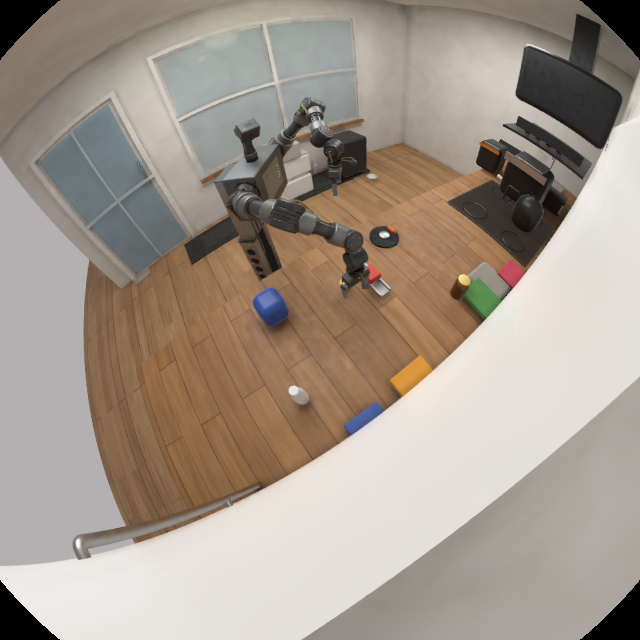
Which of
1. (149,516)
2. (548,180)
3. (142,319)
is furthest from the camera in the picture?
(142,319)

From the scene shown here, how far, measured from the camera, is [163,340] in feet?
7.380

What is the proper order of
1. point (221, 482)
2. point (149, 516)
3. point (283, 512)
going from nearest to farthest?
point (283, 512) < point (221, 482) < point (149, 516)

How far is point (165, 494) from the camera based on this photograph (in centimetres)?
154.2

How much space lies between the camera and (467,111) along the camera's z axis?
2142mm

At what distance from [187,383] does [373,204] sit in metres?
2.764

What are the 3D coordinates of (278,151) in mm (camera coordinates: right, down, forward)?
(-217, -883, 1083)

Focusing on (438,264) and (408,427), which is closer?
(408,427)

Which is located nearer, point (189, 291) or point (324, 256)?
point (324, 256)

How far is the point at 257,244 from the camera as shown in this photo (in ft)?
4.868

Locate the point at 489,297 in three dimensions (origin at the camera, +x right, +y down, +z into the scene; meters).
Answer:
(0.827, -0.110, 1.015)

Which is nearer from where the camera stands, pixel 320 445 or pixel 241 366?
pixel 320 445

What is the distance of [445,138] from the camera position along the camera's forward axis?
2800 mm

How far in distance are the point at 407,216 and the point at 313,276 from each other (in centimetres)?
72.0

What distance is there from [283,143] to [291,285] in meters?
0.786

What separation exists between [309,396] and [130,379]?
231.6cm

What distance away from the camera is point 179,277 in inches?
102.88

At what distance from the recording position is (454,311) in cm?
106.3

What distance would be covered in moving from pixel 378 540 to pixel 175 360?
1334 mm

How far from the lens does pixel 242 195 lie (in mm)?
866

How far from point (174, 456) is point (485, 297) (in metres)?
1.654

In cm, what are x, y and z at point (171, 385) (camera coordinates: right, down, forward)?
(-73.5, 32.4, 105.0)

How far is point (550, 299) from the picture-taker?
0.046 m
